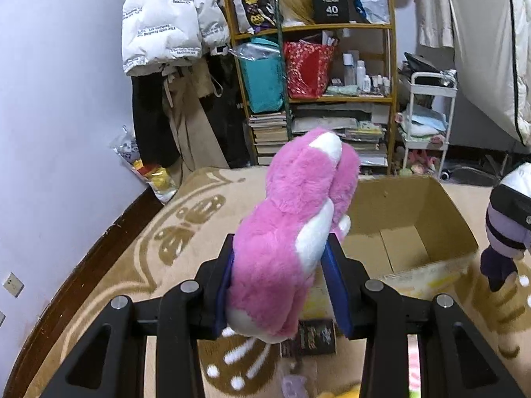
Q1. Panning which way, right or left, would bring the white cart at pixel column 426, row 122 through the centre of the view before it exits? Format: JSON
A1. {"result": "right"}

Q2. Trimming the picture strip by strip from its bottom, does the white cart at pixel column 426, row 122 survive longer than the dark packet at pixel column 310, row 338? Format: JSON
A2. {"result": "yes"}

Q3. If the dark packet at pixel column 310, row 338 were perfectly sharp in this shot, would any blur on the pink plush bear at pixel column 297, row 232 come from it being behind the focus or in front of the focus? Format: JSON
A3. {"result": "in front of the focus"}

Q4. Of the two upright gridlines in a rule-of-thirds overlay, which one, right or left, is more distant from the white cart at pixel column 426, row 122? Format: JSON
A4. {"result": "left"}

